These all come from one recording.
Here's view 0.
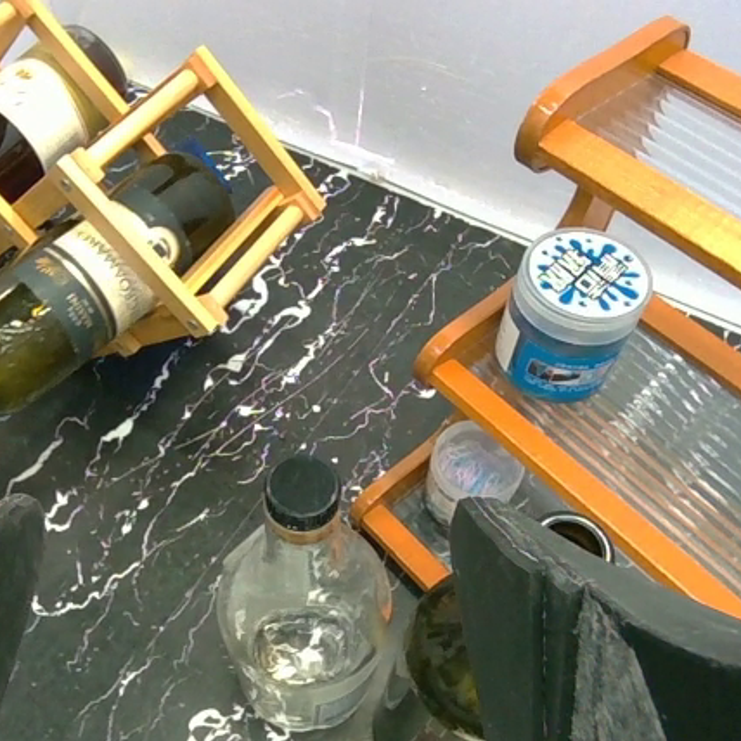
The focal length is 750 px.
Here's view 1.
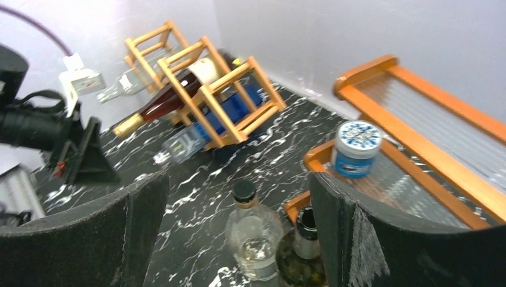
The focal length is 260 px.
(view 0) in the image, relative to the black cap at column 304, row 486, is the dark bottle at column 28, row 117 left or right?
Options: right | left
left
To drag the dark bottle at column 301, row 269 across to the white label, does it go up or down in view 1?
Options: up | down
up
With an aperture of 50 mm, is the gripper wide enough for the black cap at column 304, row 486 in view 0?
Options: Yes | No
Yes
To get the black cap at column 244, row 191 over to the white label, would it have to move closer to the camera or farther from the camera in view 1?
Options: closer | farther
farther
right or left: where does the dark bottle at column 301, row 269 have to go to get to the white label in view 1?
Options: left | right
left
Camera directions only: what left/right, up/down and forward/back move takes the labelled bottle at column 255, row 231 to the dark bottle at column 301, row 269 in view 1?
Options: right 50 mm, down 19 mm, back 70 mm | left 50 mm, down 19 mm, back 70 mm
right 50 mm, down 19 mm, back 70 mm
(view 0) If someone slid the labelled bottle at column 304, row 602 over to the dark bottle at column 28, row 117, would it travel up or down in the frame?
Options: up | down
up
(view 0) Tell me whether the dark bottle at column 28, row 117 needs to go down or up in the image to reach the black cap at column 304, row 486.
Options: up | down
down
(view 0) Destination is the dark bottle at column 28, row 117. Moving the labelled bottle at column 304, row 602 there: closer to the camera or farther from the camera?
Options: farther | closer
farther
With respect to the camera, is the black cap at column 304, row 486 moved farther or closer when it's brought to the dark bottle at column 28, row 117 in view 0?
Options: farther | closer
farther
